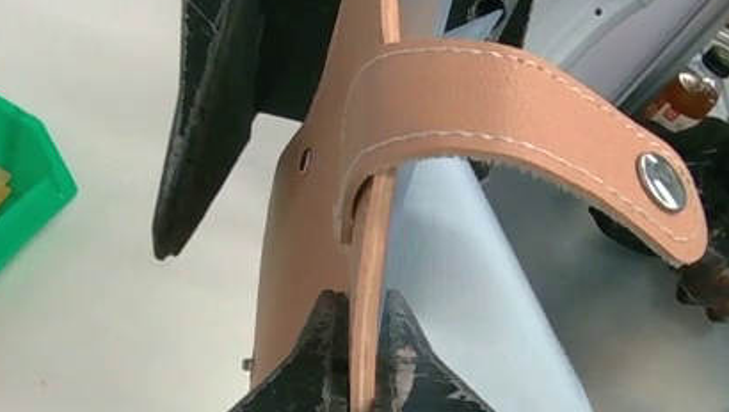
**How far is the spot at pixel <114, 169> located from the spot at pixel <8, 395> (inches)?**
8

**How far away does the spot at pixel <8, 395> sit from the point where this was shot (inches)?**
20

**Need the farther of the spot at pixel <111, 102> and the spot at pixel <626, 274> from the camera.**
spot at pixel <626, 274>

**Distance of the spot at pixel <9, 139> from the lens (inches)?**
23

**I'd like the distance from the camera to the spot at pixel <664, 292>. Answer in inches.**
34

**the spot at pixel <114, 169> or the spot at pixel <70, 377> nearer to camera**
spot at pixel <70, 377>

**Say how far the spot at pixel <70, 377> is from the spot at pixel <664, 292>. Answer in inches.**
25

